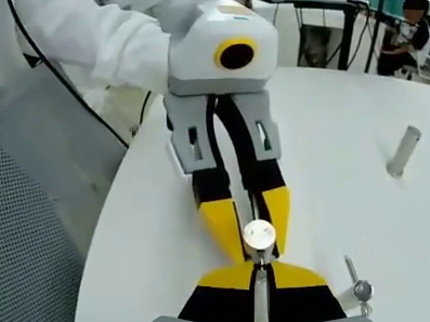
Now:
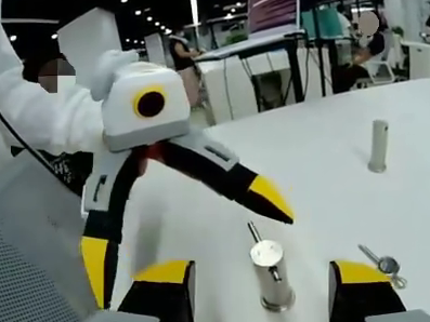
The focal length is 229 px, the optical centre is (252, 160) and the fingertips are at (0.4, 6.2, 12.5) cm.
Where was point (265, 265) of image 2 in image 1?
[254, 247]
